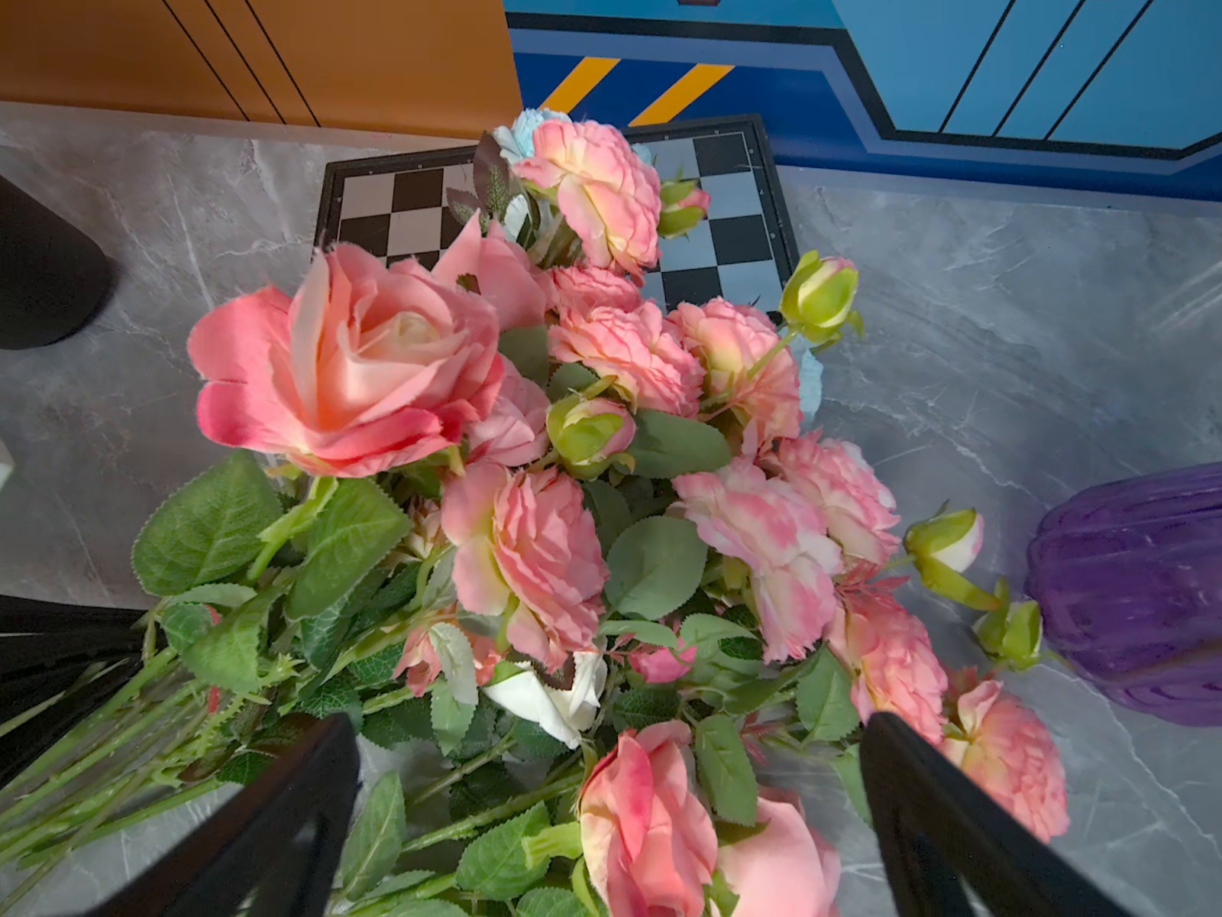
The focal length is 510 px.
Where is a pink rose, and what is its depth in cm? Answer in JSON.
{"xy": [351, 377], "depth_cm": 12.1}
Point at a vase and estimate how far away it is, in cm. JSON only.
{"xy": [1191, 581], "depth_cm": 20.4}
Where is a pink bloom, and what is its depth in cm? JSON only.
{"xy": [754, 517], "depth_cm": 18.3}
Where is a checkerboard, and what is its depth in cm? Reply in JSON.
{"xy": [382, 205], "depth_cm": 35.7}
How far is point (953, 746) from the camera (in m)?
0.213
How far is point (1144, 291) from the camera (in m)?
0.346
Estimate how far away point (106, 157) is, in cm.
44.4
